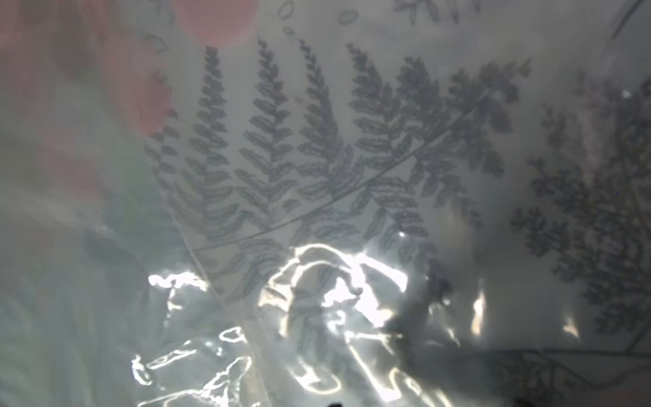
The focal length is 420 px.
the surface at (177, 132) z distance from camera: 136 mm
the surface at (238, 233) z distance from camera: 131 mm
the surface at (310, 329) z distance from camera: 123 mm
the surface at (308, 397) z distance from camera: 129 mm
the surface at (342, 39) z distance from camera: 98 mm
the surface at (38, 294) z distance from camera: 202 mm
3D dist the surface at (177, 132) to the surface at (38, 294): 109 mm
the surface at (238, 233) ↔ the surface at (342, 39) distance: 60 mm
